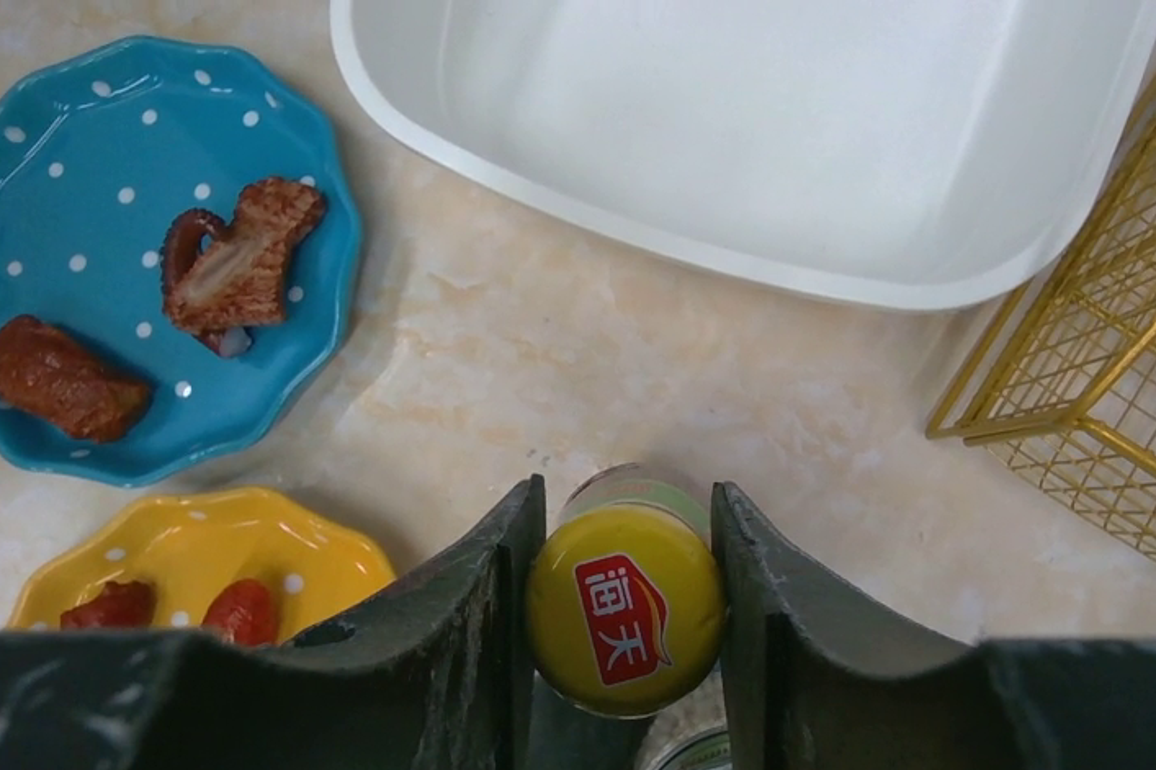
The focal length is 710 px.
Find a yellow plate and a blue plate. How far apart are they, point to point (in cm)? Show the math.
Yellow plate: pixel (188, 543), depth ≈ 29.7 cm
Blue plate: pixel (131, 138), depth ≈ 32.1 cm
Difference across the image ≈ 18.6 cm
Depth difference = 32.1 - 29.7 = 2.4 cm
Total distance = √(difference across the image² + depth difference²) = √(18.6² + 2.4²) = 18.8 cm
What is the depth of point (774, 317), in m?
0.308
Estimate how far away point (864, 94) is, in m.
0.317
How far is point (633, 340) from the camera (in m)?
0.310
